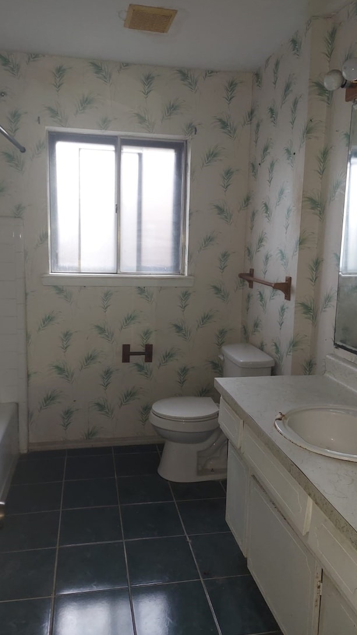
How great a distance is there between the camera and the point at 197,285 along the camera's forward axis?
3.22 metres

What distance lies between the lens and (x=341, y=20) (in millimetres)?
2139

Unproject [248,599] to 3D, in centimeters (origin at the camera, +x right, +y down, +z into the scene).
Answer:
(27, 108, 192)

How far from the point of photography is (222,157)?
312 cm

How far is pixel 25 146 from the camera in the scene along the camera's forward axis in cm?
288

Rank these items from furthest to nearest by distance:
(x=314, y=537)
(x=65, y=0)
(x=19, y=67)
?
(x=19, y=67)
(x=65, y=0)
(x=314, y=537)

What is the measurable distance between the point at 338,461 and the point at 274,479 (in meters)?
0.26

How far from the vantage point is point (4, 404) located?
3.04 meters

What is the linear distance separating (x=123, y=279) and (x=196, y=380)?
2.75 feet

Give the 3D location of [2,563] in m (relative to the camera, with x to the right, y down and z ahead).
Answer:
(-0.74, 1.03, 2.09)

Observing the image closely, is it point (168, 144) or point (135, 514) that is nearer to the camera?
point (135, 514)

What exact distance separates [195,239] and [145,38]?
116cm

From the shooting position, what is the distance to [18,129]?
9.36ft

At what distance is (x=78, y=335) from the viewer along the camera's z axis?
10.2 feet

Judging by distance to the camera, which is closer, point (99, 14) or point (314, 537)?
point (314, 537)

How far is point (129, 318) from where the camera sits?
3161 mm

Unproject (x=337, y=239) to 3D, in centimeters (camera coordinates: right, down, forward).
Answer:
(71, -35, 221)

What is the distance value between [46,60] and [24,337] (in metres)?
1.61

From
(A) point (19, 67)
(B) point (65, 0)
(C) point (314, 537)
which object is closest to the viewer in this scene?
(C) point (314, 537)

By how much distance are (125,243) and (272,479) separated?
6.49ft

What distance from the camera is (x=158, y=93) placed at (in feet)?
9.78

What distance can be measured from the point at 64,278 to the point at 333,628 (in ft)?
7.49

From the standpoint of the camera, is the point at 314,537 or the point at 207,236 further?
the point at 207,236
